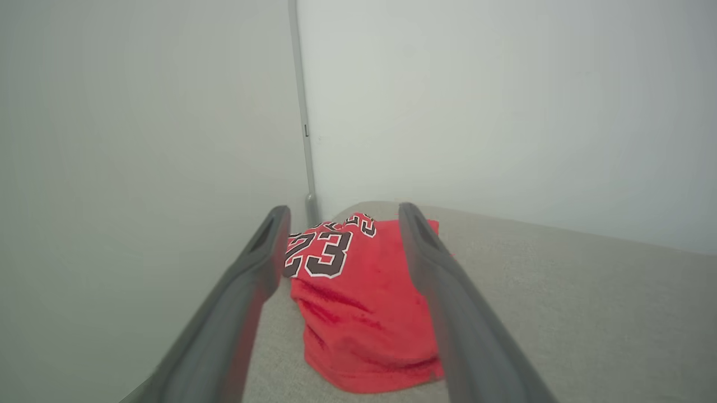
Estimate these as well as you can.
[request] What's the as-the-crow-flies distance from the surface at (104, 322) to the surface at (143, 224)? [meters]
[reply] 0.170 m
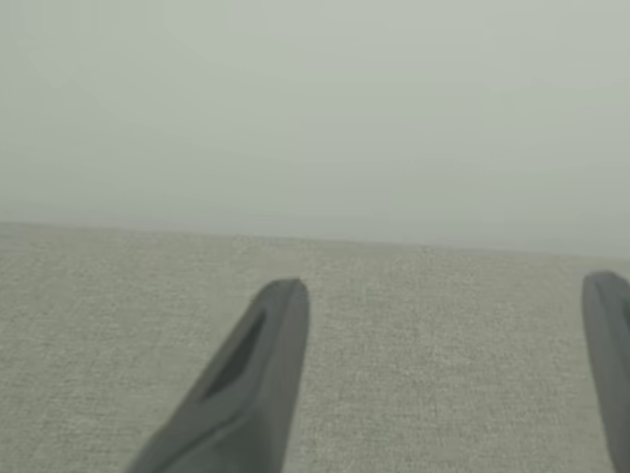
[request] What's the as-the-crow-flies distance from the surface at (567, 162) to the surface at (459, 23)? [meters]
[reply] 0.165 m
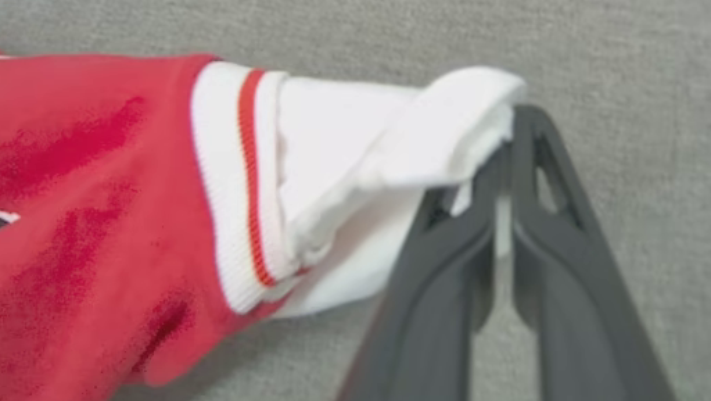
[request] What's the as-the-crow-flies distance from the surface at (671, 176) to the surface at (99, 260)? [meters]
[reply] 0.150 m
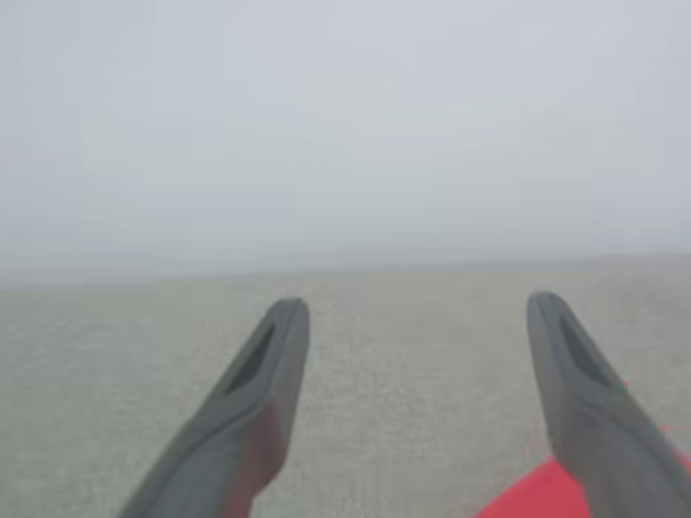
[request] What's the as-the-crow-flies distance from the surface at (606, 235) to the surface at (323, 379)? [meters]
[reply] 0.545 m
